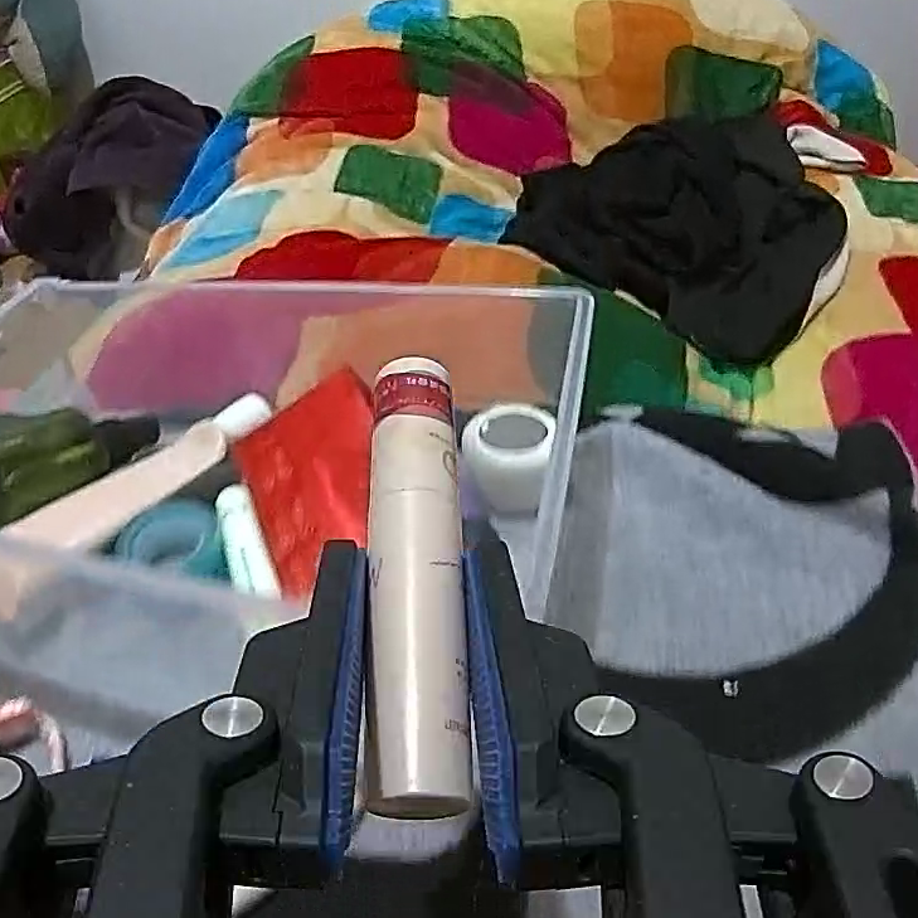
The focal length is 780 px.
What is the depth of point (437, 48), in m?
0.835
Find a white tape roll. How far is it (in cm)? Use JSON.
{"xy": [506, 446], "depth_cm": 28.8}
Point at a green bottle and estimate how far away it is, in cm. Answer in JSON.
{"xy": [17, 464], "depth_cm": 28.0}
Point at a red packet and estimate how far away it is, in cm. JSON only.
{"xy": [304, 464], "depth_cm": 27.6}
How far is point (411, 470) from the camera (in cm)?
12.8
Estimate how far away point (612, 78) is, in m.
0.807
